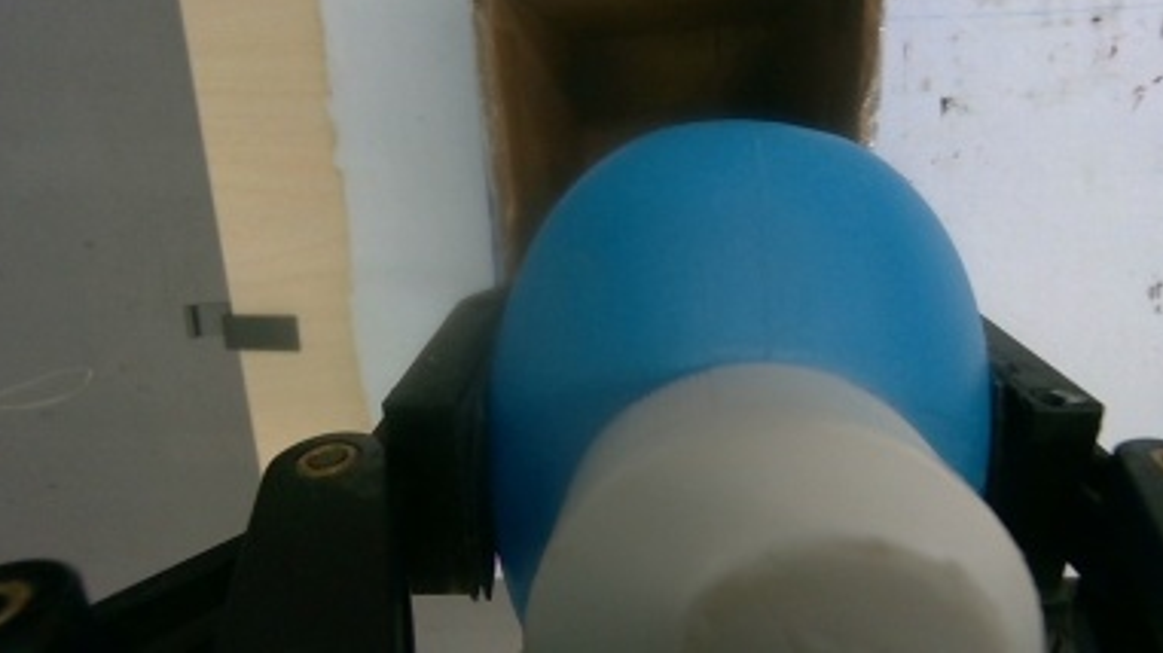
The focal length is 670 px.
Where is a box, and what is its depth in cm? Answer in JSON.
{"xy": [663, 62], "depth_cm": 31.9}
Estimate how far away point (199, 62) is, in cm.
35.0
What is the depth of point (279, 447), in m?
0.40
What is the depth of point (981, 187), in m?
0.33
